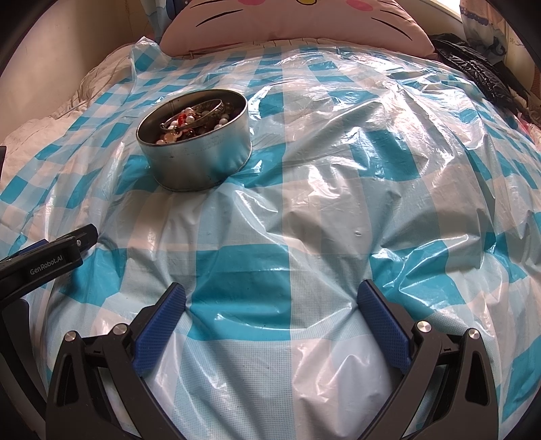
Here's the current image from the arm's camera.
Depth estimate for the surface at (x=272, y=84), please. Roughly is fine. -> Depth: 25 cm.
How far is the surface at (x=160, y=263) from me, looking through this camera? Roughly is fine. -> Roughly 11 cm from the viewpoint.
Which one is farther, camera-wise: the surface at (x=390, y=318) or the surface at (x=359, y=292)? -> The surface at (x=359, y=292) lies farther out.
Work out how far the surface at (x=154, y=200) is from the camera's viewpoint. Roughly is fine. -> About 14 cm from the camera.
How far apart are the surface at (x=272, y=84) and the surface at (x=169, y=326) in real space, point to point? Roughly is fine. -> Around 30 cm, point to point.
Is the surface at (x=221, y=395) farther from the camera than the surface at (x=169, y=326), or is it the other way around? -> I'd go with the surface at (x=169, y=326).
Can you estimate how far the surface at (x=359, y=292) is from the surface at (x=154, y=200)? Roughly is fine. -> About 16 cm, straight-line.
